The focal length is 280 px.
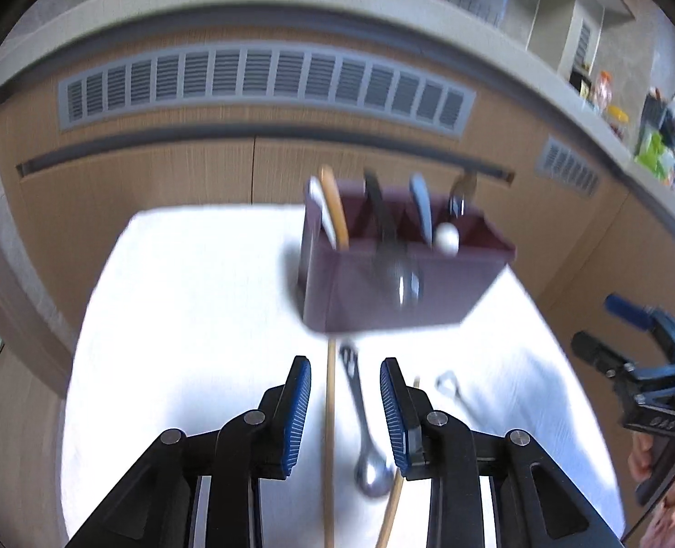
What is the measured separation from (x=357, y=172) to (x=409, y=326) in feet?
0.76

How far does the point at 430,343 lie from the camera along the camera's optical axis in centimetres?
25.9

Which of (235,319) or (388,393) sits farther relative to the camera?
(235,319)

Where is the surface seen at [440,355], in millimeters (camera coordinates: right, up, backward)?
(99, -78, -251)

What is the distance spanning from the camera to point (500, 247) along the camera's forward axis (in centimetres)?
23.7

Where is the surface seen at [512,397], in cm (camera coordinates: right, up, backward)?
(17.7, -12.2, -22.4)

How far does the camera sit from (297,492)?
144 millimetres

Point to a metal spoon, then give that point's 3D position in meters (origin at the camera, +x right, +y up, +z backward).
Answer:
(369,456), at (0.022, -0.129, -0.169)

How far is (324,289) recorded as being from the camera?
202 mm

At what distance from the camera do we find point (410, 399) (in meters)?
0.08

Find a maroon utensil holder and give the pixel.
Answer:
(388, 295)

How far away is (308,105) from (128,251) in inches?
10.84

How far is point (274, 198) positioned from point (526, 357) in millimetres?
391

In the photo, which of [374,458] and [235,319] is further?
[235,319]

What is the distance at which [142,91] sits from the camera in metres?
0.23

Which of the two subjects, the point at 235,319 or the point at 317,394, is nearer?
the point at 317,394

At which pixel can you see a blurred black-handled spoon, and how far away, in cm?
(399, 273), 15.7 cm

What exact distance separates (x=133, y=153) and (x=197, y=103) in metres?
0.11

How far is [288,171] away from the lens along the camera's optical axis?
1.183 ft

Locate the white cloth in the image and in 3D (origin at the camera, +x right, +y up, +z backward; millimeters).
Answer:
[196,300], at (-134, -24, -241)

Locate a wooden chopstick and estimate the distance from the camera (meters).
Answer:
(328,419), 0.188 meters

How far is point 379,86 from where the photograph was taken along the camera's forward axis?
0.29m
